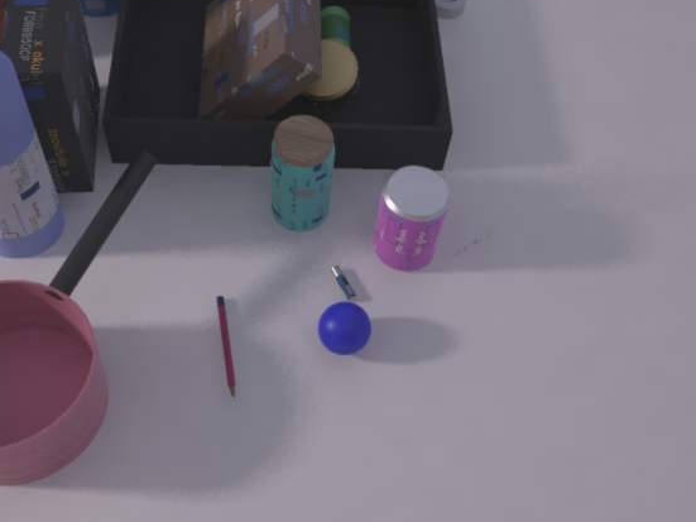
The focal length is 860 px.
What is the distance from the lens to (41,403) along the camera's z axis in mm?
872

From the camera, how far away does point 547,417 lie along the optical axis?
2.974 ft

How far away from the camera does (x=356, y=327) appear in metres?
0.888

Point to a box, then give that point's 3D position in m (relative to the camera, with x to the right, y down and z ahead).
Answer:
(263, 38), at (-0.097, -0.256, 0.992)

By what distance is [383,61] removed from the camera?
45.84 inches

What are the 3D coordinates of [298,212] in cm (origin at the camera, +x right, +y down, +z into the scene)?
(-5.5, -5.4, 97.0)

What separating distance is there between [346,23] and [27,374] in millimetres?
595

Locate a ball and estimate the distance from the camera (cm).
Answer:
[344,327], 88.5 cm

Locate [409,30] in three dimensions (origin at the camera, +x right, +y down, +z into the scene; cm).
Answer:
(8.7, -32.3, 120.1)

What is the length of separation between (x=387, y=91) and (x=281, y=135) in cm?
27.4

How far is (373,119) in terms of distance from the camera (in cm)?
110.7

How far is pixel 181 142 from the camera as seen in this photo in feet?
3.319

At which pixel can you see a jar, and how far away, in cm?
[302,172], 90.9 cm

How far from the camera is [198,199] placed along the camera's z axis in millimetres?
1023

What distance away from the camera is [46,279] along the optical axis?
95.1cm

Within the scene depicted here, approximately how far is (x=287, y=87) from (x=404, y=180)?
186mm
